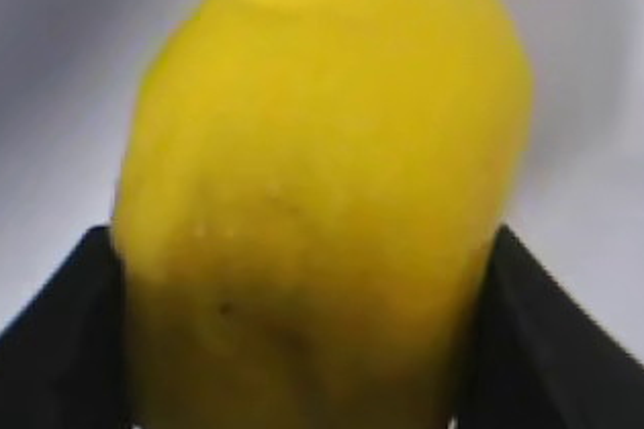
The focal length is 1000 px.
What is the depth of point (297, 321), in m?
0.10
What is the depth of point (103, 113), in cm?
18.1
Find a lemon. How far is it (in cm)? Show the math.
Location: (332, 123)
Edge pixels: (126, 157), (487, 255)
Span in the image = √((487 - 126)² + (255 - 157)²) = 374 px
Actual span ≈ 4.1 cm
Depth = focal length × actual span / span in the image = 1000 × 4.1 / 374 = 11.0 cm
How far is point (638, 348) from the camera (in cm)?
16.0
